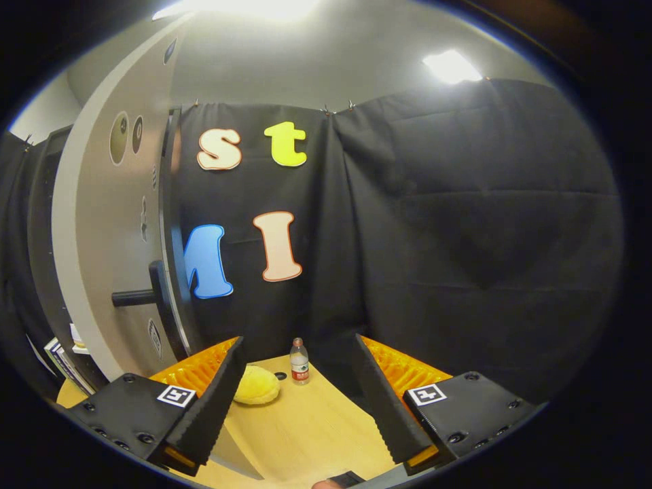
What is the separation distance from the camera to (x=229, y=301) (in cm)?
86.4

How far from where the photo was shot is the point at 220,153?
884mm

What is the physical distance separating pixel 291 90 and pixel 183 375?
163.3cm

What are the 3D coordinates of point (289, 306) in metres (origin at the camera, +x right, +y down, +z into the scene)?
(-0.165, 0.331, 0.988)

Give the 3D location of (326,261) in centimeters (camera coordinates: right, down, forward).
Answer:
(0.2, 9.2, 103.4)

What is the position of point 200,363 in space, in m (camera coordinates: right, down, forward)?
(-0.069, 0.077, 0.093)

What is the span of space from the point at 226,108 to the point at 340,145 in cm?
67.5

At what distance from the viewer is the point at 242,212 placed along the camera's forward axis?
3.036ft

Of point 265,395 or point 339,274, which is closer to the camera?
point 265,395

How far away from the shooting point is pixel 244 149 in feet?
3.102

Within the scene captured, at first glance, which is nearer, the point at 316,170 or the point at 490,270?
the point at 490,270

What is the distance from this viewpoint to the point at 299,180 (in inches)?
41.43

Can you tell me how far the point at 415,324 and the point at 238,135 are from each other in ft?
4.137

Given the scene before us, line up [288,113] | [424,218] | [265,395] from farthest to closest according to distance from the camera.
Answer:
[288,113]
[424,218]
[265,395]

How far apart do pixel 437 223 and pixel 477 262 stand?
21.7 centimetres

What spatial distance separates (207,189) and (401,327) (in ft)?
3.467

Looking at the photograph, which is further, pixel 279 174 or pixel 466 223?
pixel 279 174

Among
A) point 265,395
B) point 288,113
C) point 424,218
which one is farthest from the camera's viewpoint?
point 288,113

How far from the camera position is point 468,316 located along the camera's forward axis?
24.12 inches

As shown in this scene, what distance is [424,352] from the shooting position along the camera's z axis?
70.6 centimetres

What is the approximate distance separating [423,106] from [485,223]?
61.2 centimetres

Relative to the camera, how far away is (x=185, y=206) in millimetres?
805

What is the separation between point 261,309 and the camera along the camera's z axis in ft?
3.038
